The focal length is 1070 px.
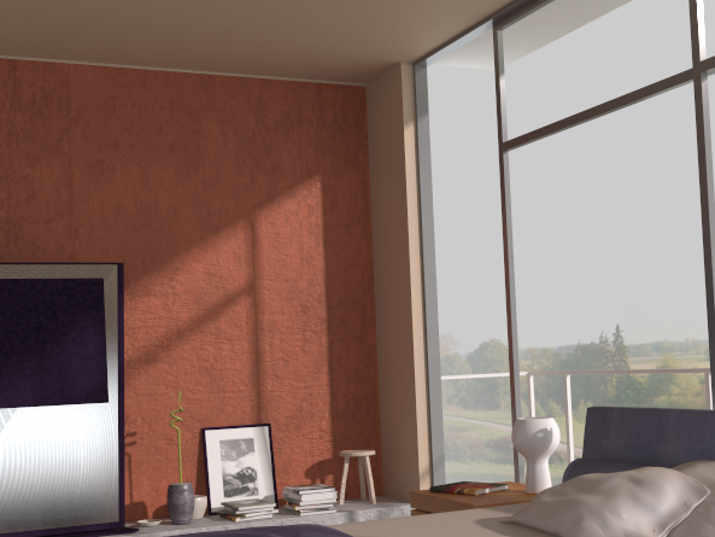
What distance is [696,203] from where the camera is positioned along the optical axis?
22731 millimetres

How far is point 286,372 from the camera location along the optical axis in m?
7.17

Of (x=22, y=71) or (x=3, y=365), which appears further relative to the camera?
(x=22, y=71)

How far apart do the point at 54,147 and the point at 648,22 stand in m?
19.1

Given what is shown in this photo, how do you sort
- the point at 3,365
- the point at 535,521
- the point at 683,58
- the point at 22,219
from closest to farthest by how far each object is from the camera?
the point at 535,521 < the point at 3,365 < the point at 22,219 < the point at 683,58

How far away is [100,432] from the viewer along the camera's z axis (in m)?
6.22

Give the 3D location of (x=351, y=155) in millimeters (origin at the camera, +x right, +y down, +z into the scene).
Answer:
(-40, -791, 7520)

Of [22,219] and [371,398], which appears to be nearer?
[22,219]

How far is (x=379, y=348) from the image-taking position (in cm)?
742

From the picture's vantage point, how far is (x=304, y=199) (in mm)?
7347

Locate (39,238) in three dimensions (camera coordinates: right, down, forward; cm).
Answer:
(-194, -18, 664)

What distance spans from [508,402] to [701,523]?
20.5 meters

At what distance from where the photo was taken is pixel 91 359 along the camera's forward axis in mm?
6264

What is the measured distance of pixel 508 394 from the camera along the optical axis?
2357 cm

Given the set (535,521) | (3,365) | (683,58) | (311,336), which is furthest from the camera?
(683,58)

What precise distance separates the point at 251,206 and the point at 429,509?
9.60ft

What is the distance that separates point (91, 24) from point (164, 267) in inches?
62.7

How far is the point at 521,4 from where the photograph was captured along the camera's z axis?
19.5ft

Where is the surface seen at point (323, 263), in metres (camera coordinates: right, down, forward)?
(-0.23, -0.03, 7.36)

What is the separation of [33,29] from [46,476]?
8.28 ft

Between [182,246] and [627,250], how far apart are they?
17551 mm

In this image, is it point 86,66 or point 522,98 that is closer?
point 86,66

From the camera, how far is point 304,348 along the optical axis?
7.24 meters
